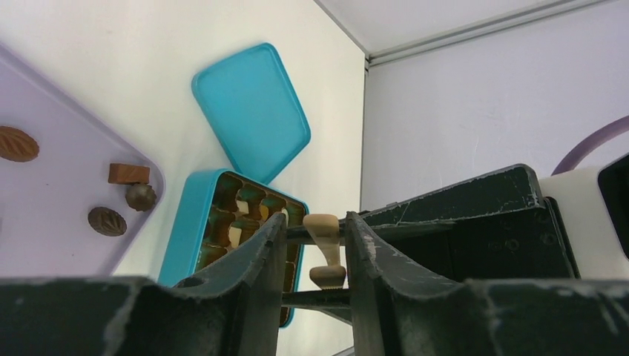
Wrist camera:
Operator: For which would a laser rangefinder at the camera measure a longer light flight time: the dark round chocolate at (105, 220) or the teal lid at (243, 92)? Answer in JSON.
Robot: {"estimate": "the teal lid"}
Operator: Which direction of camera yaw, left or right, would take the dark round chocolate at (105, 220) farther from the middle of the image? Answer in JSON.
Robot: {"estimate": "right"}
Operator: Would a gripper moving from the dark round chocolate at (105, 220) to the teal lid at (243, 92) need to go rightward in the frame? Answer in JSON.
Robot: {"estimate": "yes"}
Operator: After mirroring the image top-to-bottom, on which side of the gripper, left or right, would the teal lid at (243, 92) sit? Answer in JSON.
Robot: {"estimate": "left"}
